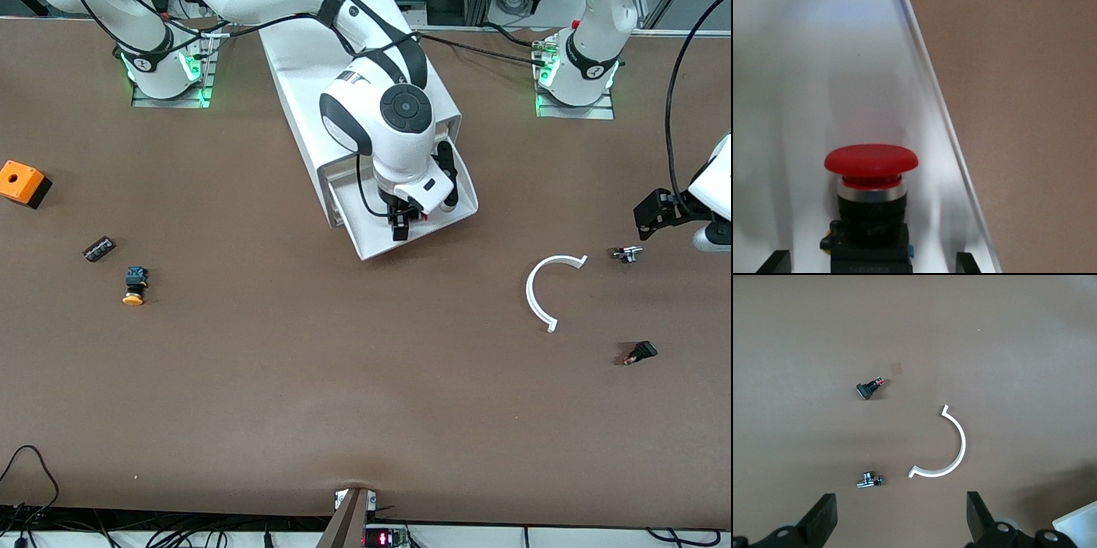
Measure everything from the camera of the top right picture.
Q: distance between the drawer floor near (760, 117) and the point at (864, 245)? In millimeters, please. Around 90 millimeters, point to point.
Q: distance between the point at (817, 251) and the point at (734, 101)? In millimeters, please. Around 94 millimeters, point to point.
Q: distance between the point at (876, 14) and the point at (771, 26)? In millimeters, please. Around 55 millimeters, point to point.
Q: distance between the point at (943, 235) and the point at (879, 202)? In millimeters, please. Around 59 millimeters, point to point.
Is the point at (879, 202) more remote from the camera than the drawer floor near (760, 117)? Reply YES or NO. NO
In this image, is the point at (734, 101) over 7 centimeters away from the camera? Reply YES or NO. YES
